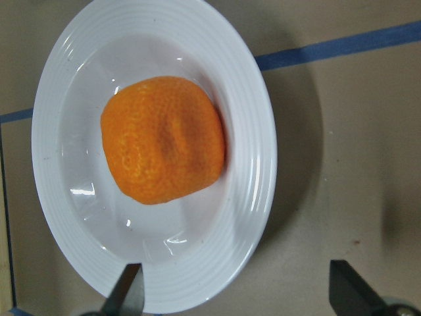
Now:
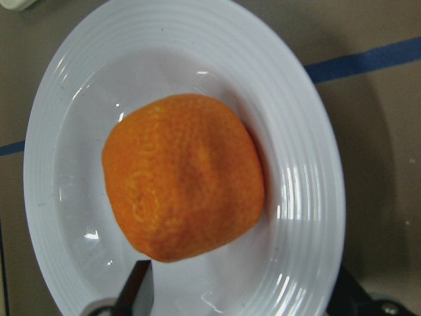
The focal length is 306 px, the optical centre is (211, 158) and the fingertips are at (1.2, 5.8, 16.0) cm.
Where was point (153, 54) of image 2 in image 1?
[146, 39]
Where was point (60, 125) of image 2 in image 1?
[65, 92]
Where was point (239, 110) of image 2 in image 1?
[210, 91]
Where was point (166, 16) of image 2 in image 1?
[158, 9]
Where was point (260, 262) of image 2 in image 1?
[216, 209]
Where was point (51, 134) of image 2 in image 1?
[57, 100]
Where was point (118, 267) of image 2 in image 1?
[108, 214]
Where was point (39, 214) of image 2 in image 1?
[44, 167]
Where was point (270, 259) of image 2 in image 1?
[223, 206]
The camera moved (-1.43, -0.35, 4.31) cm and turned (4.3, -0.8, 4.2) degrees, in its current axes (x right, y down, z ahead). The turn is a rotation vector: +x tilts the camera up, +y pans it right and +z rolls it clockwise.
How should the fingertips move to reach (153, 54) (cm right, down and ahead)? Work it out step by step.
Same point in image 1: (146, 39)
Lens distortion: small
Without the rotation = (146, 39) rotated by (-4.3, 0.8, -4.2) degrees = (145, 70)
Disparity in y = 70 - 54 = 16 px
Pixels from centre = 70 - 158 = -88 px
Depth = (focal length * move down - pixels from centre * move ahead) / disparity = (306 * (-0.35) - (-88) * 4.31) / 16 = (-107.1 - (-379.28)) / 16 = 272.18 / 16 = 17.0 cm
Right of the camera = (x - centre x) * depth / focal length = (153 - 211) * 17.0 / 306 = -3.2 cm
Down from the camera = (y - centre y) * depth / focal length = (54 - 158) * 17.0 / 306 = -5.8 cm
From the fingertips = (right, down, depth) - fingertips = (-3.2, -5.8, 17.0) - (1.2, 5.8, 16.0) = (-4.4, -11.6, 1.0) cm
If I closed now, would that point be between the fingertips? no
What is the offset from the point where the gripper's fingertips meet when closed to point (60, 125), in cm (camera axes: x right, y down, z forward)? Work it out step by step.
Same point in image 1: (65, 92)
Lens distortion: small
Without the rotation = (65, 92) rotated by (-4.3, 0.8, -4.2) degrees = (68, 126)
Disparity in x = 68 - 60 = 8 px, too small to triangulate
Depth ~ 21.4 cm
Right of the camera = (x - centre x) * depth / focal length = (60 - 211) * 21.4 / 306 = -10.6 cm
Down from the camera = (y - centre y) * depth / focal length = (125 - 158) * 21.4 / 306 = -2.3 cm
From the fingertips = (right, down, depth) - fingertips = (-10.6, -2.3, 21.4) - (1.2, 5.8, 16.0) = (-11.8, -8.1, 5.4) cm
If I closed now, would that point be between the fingertips? no
